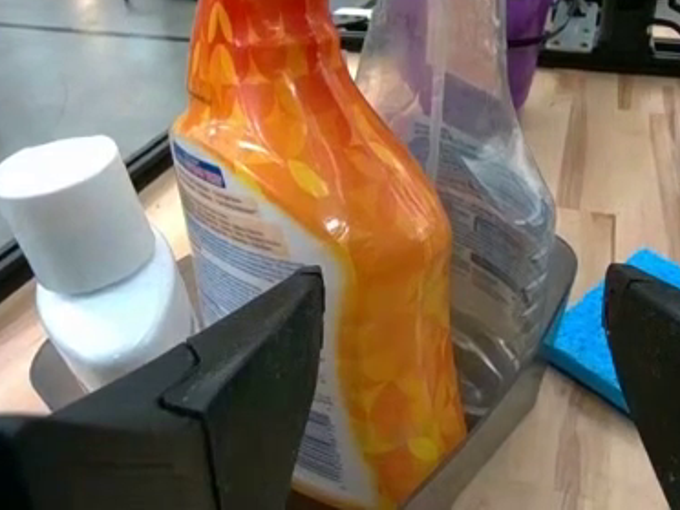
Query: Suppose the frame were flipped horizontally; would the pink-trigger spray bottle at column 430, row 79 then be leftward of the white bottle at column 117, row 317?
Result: yes
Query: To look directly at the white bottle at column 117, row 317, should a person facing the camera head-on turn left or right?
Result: right
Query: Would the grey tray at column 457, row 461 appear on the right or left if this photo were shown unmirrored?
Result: right
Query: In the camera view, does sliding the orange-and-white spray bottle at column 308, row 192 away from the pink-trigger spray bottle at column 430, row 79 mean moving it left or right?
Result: left
